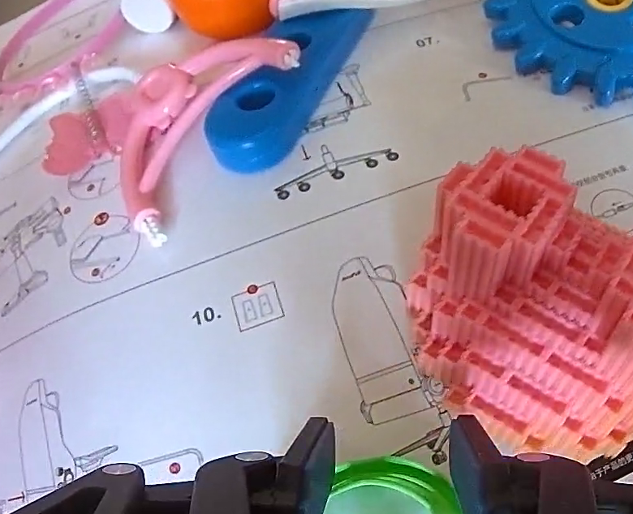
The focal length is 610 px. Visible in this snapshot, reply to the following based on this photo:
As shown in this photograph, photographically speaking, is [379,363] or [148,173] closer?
[379,363]

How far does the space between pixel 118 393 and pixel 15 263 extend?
0.098 m

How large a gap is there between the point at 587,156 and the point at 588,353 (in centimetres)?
11.8

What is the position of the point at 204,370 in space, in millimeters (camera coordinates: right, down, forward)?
(-41, 40, 212)

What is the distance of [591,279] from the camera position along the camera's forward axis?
145mm

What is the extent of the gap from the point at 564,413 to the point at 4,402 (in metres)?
0.212

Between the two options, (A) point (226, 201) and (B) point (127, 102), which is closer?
(A) point (226, 201)

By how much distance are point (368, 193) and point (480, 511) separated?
16.1 cm

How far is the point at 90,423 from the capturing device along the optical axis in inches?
8.27

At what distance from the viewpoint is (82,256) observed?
0.832 ft

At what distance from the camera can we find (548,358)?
0.481ft

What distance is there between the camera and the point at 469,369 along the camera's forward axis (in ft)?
0.513

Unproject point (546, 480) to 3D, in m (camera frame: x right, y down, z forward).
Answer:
(0.036, 0.036, 0.088)

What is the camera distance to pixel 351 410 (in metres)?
0.193

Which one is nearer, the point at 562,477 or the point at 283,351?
the point at 562,477

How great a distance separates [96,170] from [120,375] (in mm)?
111

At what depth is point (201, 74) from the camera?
275mm

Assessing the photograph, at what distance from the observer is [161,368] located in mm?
216

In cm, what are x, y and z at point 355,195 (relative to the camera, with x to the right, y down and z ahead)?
(1.5, -2.4, 24.0)

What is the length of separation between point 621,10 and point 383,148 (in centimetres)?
13.5

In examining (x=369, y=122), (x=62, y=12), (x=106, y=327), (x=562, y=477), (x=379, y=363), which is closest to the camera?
(x=562, y=477)

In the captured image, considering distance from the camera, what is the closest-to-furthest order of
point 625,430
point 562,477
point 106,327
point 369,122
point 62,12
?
point 562,477
point 625,430
point 106,327
point 369,122
point 62,12

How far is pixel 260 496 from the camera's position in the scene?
10.1 cm
